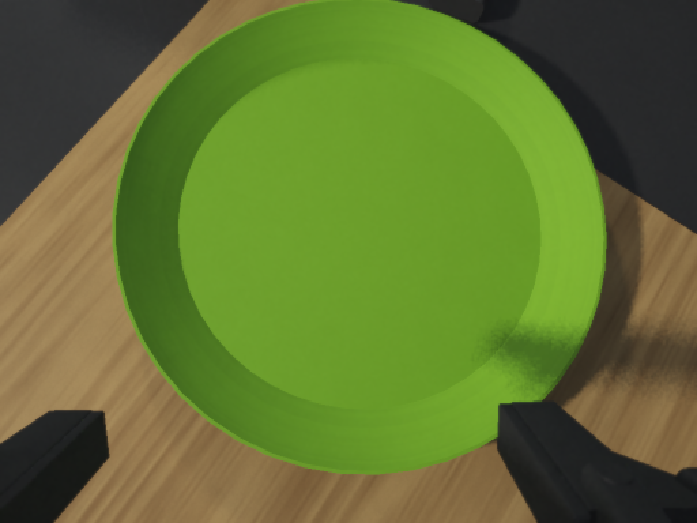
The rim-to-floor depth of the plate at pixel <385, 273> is 12 millimetres.
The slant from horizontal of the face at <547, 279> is 32°.
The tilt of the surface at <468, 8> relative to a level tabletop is 90°.
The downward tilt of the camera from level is 77°.
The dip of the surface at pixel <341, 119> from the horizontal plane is 0°.
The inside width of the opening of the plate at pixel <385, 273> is 184 millimetres.
